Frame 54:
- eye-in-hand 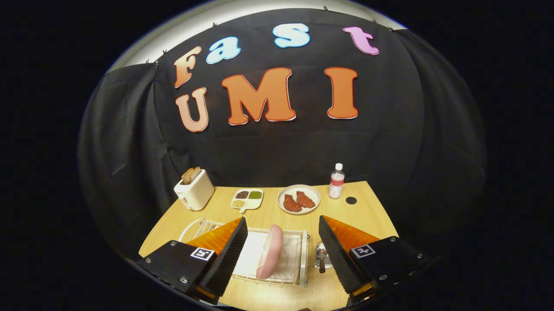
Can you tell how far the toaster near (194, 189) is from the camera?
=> 21.5 inches
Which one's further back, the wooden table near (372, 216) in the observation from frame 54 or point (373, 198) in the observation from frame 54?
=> point (373, 198) in the observation from frame 54
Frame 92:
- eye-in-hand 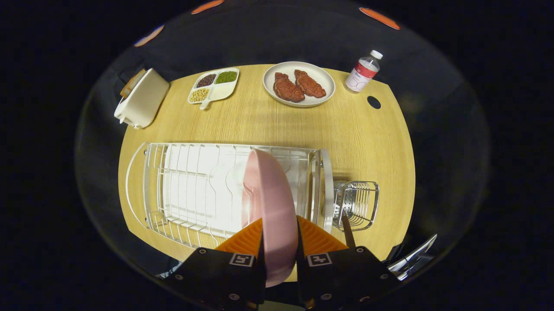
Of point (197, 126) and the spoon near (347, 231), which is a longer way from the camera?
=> point (197, 126)
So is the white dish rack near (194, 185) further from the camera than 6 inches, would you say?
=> yes
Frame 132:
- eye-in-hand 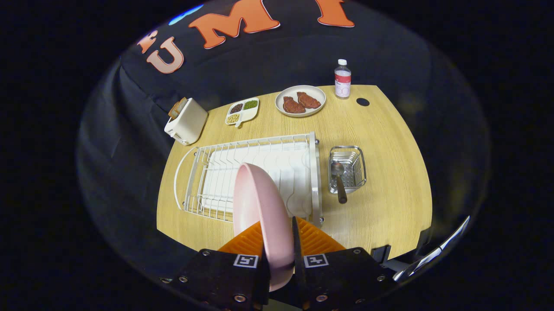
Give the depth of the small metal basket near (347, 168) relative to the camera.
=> 12.9 inches
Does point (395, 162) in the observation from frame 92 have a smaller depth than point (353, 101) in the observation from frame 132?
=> yes
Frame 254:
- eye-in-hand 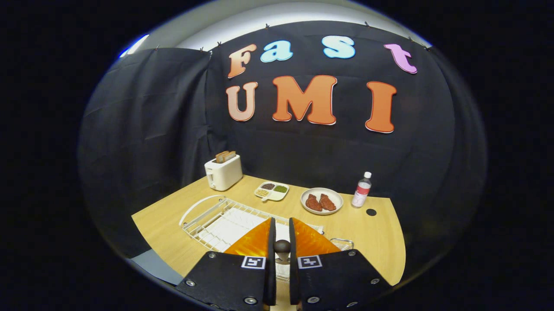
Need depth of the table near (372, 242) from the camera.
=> 13.2 inches
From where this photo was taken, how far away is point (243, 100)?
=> 31.6 inches
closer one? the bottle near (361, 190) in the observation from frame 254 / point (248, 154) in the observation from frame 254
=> the bottle near (361, 190) in the observation from frame 254
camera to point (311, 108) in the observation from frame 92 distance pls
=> 12.8 inches
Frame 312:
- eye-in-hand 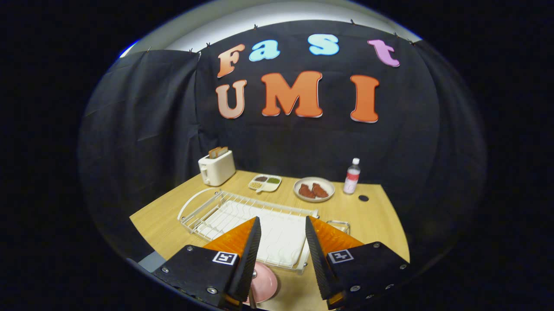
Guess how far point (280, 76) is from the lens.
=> 25.1 inches
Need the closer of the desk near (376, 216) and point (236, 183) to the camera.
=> the desk near (376, 216)
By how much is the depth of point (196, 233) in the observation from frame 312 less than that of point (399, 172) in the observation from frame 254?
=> 7.6 inches
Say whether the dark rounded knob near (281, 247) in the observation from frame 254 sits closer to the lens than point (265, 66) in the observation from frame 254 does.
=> yes
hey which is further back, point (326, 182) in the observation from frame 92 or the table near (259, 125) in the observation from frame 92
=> the table near (259, 125) in the observation from frame 92
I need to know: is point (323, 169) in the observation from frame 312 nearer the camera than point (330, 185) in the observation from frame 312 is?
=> no
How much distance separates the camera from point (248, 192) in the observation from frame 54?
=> 27.1 inches
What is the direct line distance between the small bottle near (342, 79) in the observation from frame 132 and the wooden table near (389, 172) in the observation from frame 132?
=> 14.6 inches
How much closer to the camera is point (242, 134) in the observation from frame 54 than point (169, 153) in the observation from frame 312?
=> 4.9 inches
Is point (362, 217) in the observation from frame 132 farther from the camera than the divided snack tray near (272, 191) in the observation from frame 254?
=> no
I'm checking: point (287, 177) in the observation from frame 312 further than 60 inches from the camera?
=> no
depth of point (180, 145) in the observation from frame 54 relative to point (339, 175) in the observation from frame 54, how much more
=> 11.1 inches
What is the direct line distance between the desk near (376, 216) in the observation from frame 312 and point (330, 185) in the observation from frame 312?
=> 11.3 inches
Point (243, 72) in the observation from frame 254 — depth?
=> 28.7 inches
